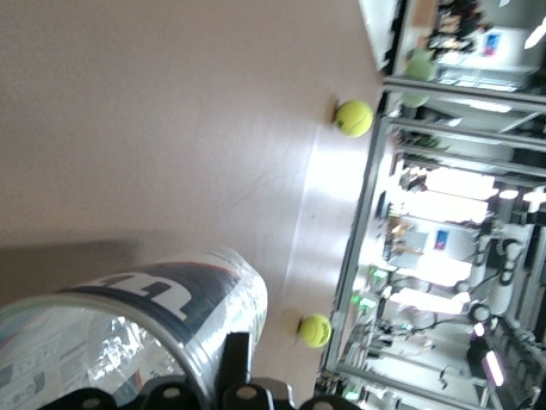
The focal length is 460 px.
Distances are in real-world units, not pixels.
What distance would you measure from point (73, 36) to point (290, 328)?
0.788 meters

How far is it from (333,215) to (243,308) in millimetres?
960

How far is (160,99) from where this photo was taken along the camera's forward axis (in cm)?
30.1

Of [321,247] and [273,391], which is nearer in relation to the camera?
[273,391]

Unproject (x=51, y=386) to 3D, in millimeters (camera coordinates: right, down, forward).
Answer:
(-87, 71, 177)

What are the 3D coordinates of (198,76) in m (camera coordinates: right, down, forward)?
(-0.056, -0.096, 0.343)

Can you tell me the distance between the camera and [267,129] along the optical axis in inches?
20.72

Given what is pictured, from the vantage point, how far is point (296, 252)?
82.6cm

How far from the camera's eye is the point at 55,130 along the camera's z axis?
0.218 metres

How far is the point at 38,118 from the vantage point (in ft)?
0.679

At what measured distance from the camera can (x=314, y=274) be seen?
1072 mm

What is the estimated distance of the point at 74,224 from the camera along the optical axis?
9.70 inches

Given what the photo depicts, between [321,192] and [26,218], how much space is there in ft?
2.470

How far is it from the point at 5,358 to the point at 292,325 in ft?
2.698

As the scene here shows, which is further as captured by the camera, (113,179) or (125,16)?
(113,179)

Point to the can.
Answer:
[106,321]

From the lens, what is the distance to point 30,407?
167mm

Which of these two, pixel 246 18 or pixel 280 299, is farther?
pixel 280 299
